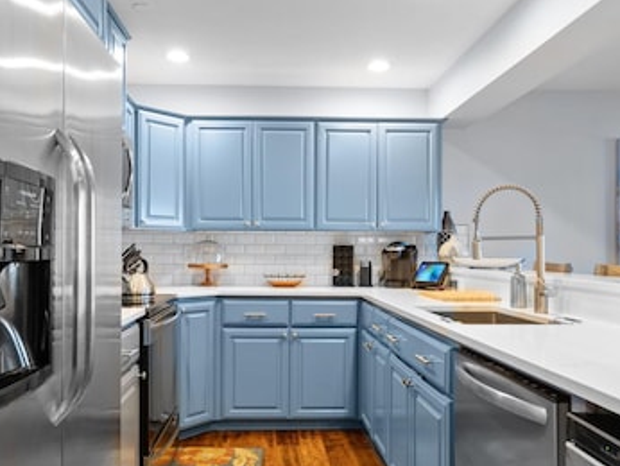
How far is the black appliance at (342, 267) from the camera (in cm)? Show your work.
Opposite edges: (343, 244), (343, 286)
Physical size ≈ 34.9 cm
Size in pixels = 286 - 244 = 42 px
Focal length ≈ 570 px
Distance from the camera = focal length × physical size / size in pixels = 570 × 34.9 / 42 = 473.6 cm
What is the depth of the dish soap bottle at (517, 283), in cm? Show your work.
Opposite edges: (518, 263), (518, 308)
Physical size ≈ 20.6 cm
Size in pixels = 308 - 263 = 45 px
Distance from the camera = focal length × physical size / size in pixels = 570 × 20.6 / 45 = 260.9 cm
